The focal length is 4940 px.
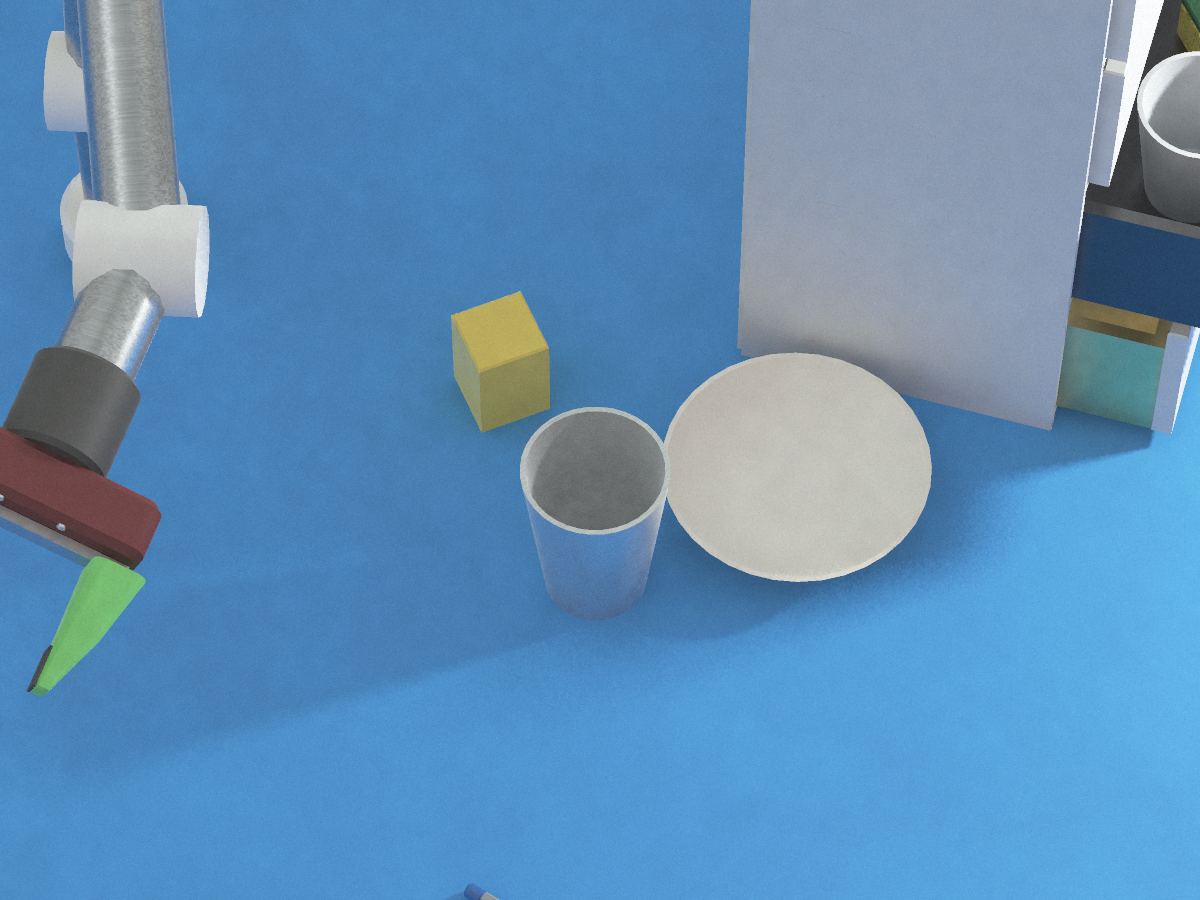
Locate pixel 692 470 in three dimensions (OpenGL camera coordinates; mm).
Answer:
(53, -12, -2854)

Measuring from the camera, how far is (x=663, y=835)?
9.005 feet

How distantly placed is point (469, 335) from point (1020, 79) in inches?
15.62

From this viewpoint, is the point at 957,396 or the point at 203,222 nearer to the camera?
the point at 203,222

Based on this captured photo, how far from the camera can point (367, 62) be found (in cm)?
303.1

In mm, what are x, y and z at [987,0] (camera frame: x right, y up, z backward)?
(202, 234, -2569)

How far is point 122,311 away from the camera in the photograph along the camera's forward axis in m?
2.50

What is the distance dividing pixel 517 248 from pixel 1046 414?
33.5 centimetres

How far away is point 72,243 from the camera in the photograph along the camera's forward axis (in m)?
2.92

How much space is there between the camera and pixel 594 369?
2.91 meters

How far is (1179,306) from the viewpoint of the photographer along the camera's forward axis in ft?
9.09

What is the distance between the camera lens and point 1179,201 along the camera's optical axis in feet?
9.17

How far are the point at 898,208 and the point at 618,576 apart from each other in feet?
0.85

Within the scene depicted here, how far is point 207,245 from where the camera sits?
2.55 metres

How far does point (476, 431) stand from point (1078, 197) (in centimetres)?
40.8

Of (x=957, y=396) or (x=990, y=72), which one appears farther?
(x=957, y=396)
